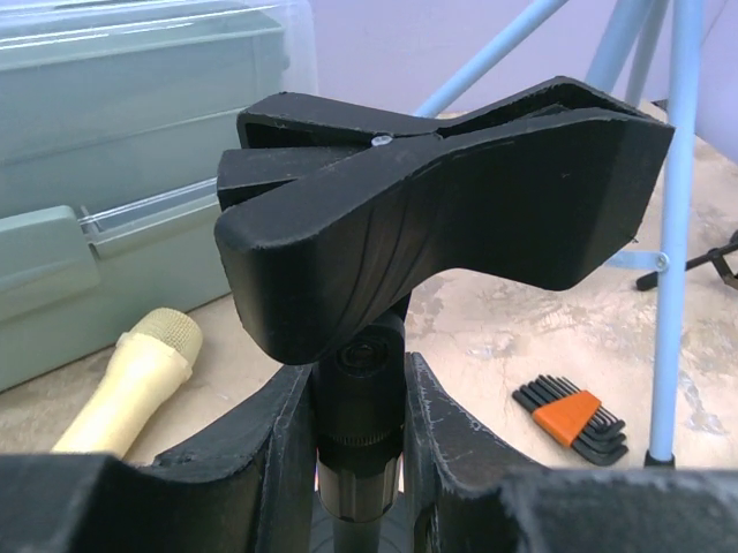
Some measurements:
depth from camera for the spot at pixel <724, 144>
=> About 70.8 centimetres.
How far would I have to move to get from the spot at pixel <496, 304> to the spot at pixel <445, 201> in a straight line?
=> Roughly 35.4 centimetres in a straight line.
what's the real distance the spot at pixel <183, 151> to the spot at pixel <724, 144>
=> Approximately 76.7 centimetres.
the depth at the spot at pixel <496, 304>?
=> It's 42.3 centimetres away.
The spot at pixel <6, 308> and the spot at pixel <171, 296>: distance?
=> Approximately 10.2 centimetres.
